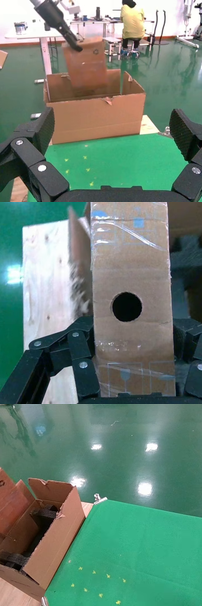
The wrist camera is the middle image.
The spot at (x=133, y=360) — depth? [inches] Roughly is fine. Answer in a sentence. The spot at (x=133, y=360) is at a depth of 5 in.
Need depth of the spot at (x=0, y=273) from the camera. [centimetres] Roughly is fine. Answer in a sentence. Looking through the camera, the spot at (x=0, y=273) is about 56 cm away.
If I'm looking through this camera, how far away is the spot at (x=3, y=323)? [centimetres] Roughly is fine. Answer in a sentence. The depth of the spot at (x=3, y=323) is 55 cm.
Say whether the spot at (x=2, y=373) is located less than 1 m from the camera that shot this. yes
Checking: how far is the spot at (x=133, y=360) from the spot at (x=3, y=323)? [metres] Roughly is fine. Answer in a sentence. Going straight from the spot at (x=133, y=360) to the spot at (x=3, y=323) covers 0.51 m.
